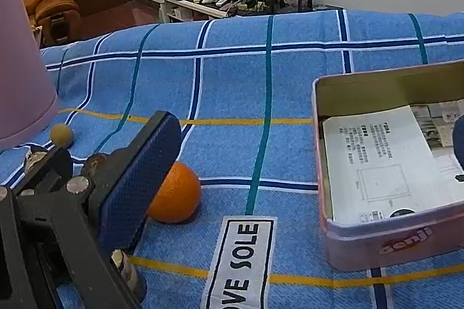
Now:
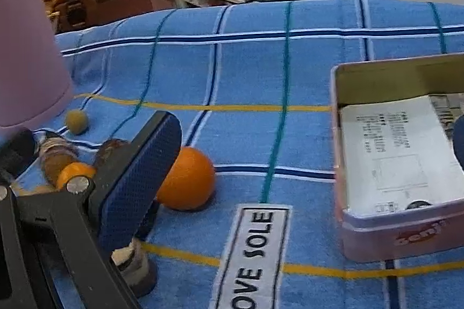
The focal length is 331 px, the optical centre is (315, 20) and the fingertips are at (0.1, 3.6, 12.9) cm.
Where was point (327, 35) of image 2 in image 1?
[308, 48]
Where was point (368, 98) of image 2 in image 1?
[350, 109]
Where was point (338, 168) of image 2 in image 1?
[322, 179]
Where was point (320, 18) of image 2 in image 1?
[302, 31]
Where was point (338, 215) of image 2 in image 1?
[323, 225]
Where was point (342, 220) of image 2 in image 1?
[327, 229]
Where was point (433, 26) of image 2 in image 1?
[413, 37]
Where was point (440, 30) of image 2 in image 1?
[420, 41]
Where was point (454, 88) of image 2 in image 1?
[435, 98]
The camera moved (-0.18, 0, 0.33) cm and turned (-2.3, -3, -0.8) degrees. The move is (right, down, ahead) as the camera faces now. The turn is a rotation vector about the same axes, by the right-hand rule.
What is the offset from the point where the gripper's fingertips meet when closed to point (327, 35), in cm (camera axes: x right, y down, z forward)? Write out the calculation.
Same point in image 1: (308, 48)
Lens distortion: small
Without the rotation = (308, 48) rotated by (2.3, 3, 0.8) degrees = (325, 35)
Disparity in x = 325 - 327 = -2 px, too small to triangulate
Depth: about 33.1 cm
Right of the camera = (x - centre x) * depth / focal length = (327 - 315) * 33.1 / 331 = 1.2 cm
Down from the camera = (y - centre y) * depth / focal length = (35 - 20) * 33.1 / 331 = 1.5 cm
Offset = (right, down, depth) - fingertips = (1.2, 1.5, 33.1) - (0.1, 3.6, 12.9) = (1.1, -2.1, 20.2) cm
Would closing now pinch that exact spot? no
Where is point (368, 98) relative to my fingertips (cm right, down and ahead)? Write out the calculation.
Same point in image 1: (350, 109)
Lens distortion: small
Without the rotation = (350, 109) rotated by (2.3, 3, 0.8) degrees = (366, 96)
Disparity in x = 366 - 368 = -2 px, too small to triangulate
Depth: about 28.0 cm
Right of the camera: about 4.6 cm
Down from the camera: about 6.8 cm
Offset = (right, down, depth) - fingertips = (4.6, 6.8, 28.0) - (0.1, 3.6, 12.9) = (4.5, 3.2, 15.1) cm
Would closing now pinch that exact spot? no
